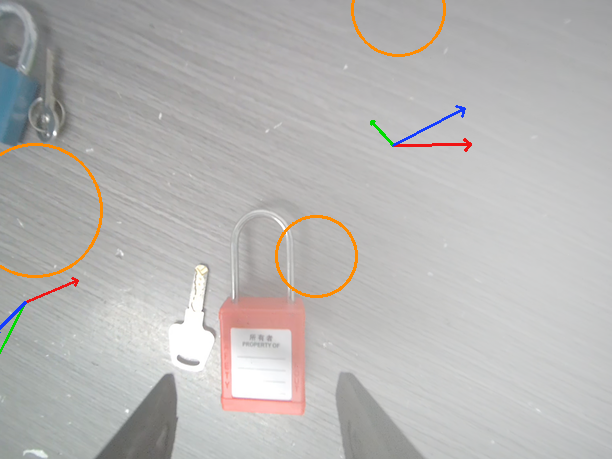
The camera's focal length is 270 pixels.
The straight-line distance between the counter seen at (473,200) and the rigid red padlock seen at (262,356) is 12 centimeters.
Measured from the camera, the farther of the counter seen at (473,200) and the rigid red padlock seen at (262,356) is the counter.
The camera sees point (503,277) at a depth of 14 centimeters.
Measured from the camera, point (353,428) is 9 centimeters away.
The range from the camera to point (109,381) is 13 centimeters.
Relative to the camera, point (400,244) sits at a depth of 14 centimeters.
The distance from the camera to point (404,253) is 14 centimeters.
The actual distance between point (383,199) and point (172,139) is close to 11 centimeters.
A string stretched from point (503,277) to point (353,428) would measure 10 centimeters.
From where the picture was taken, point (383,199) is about 14 centimeters away.
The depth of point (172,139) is 13 centimeters.
